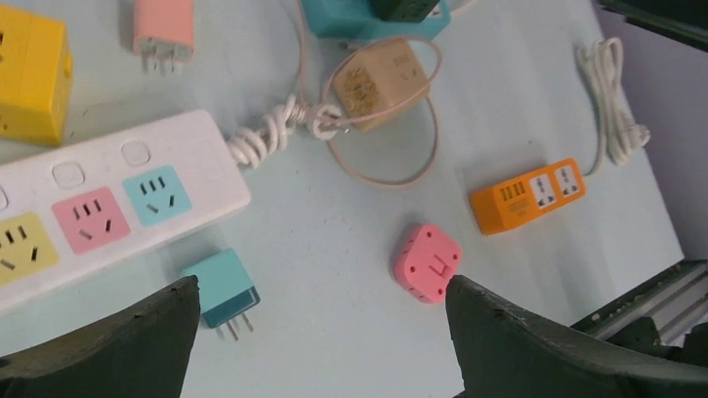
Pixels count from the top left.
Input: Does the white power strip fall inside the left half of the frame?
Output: yes
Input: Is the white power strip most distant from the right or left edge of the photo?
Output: right
